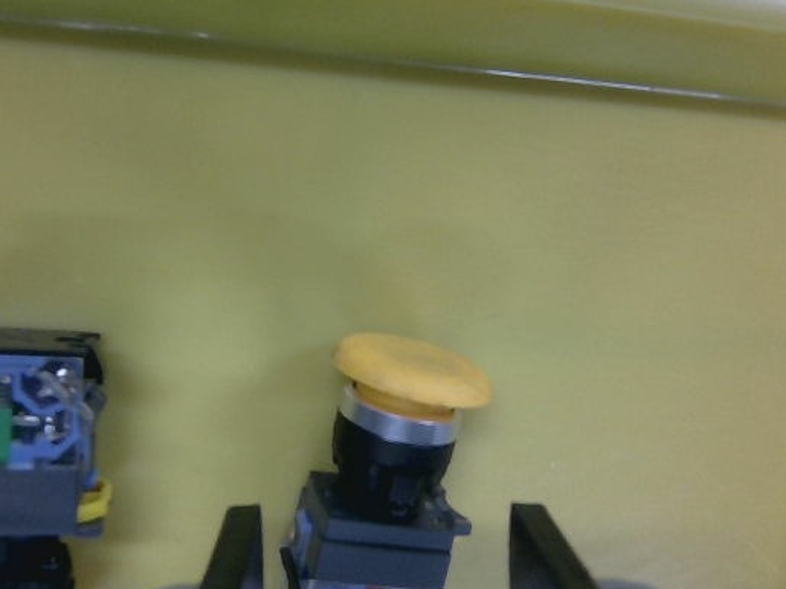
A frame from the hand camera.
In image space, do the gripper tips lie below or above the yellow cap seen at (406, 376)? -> In the photo, the gripper tips are below the yellow cap seen at (406, 376).
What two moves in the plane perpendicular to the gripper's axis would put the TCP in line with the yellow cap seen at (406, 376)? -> You'd move 0.5 centimetres right and 3.8 centimetres up.
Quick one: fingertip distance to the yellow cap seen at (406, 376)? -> 3.9 centimetres away.
